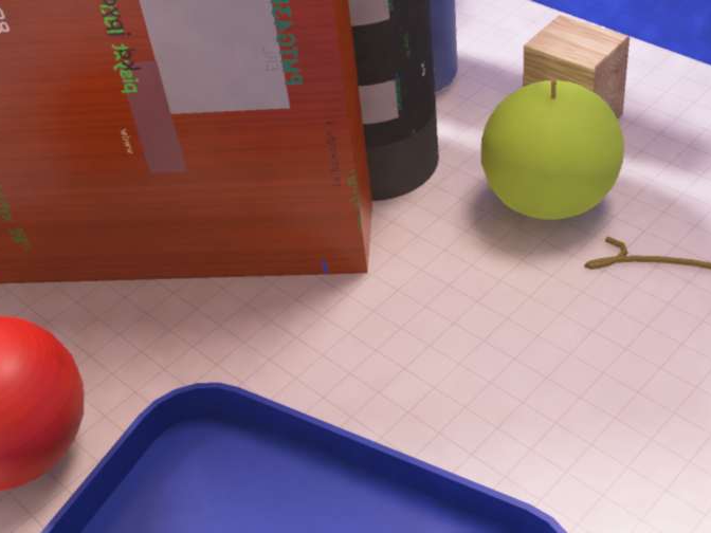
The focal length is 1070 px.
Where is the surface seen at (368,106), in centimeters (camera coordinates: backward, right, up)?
(-57.9, 0.7, 8.7)

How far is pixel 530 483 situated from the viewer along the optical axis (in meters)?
0.480

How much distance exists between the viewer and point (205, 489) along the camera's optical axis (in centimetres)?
49.1

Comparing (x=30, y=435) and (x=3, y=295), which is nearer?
(x=30, y=435)

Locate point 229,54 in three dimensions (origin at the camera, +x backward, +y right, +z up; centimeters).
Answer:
(-48.8, -5.8, 9.7)

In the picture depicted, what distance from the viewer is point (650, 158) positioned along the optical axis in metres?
0.629

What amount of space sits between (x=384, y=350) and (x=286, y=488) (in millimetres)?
94

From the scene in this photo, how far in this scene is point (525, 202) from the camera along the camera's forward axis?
57.0 centimetres

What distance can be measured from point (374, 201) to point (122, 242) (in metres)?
0.148

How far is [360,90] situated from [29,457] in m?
0.252

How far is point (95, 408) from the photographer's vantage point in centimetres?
53.6

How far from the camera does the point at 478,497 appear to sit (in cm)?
45.8

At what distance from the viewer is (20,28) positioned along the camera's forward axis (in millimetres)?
485

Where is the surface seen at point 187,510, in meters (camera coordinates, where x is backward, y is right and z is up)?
(-0.484, -0.076, -0.110)

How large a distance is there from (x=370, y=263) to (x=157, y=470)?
0.544ft

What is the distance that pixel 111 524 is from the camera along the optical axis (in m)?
0.483

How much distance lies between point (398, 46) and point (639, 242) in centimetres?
16.8

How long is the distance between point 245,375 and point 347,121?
0.454ft

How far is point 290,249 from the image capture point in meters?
0.574
